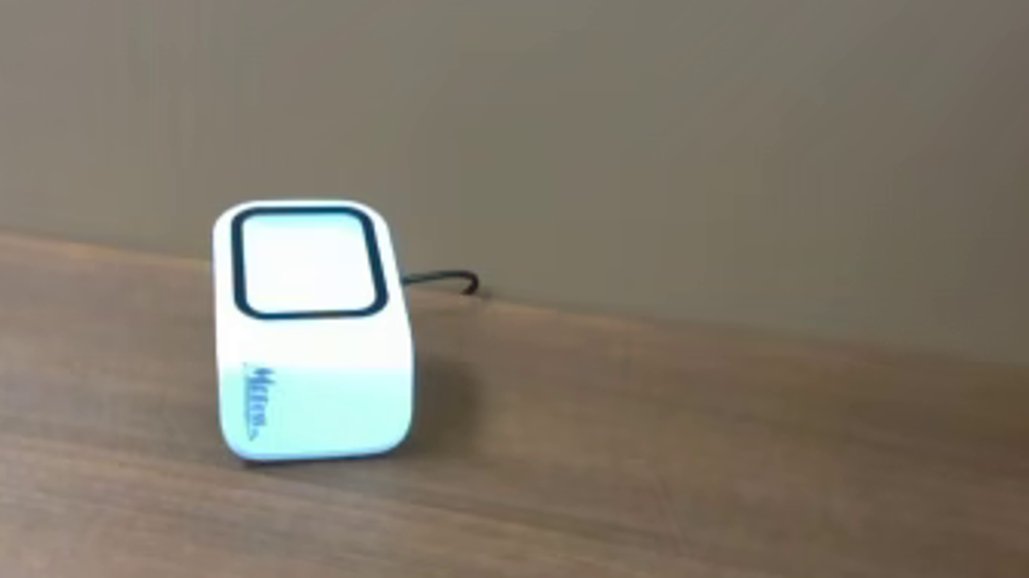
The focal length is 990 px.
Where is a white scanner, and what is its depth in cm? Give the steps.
Location: (315, 330)
Opposite edges: (216, 334), (407, 325)
Span in pixels = sqrt((407 - 216)**2 + (334 - 325)**2) = 191 px
True span ~ 8.6 cm
Depth = focal length * true span / span in pixels = 990 * 8.6 / 191 = 44.6 cm
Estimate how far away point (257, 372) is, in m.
0.439
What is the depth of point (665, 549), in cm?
41.7
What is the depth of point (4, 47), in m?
0.646
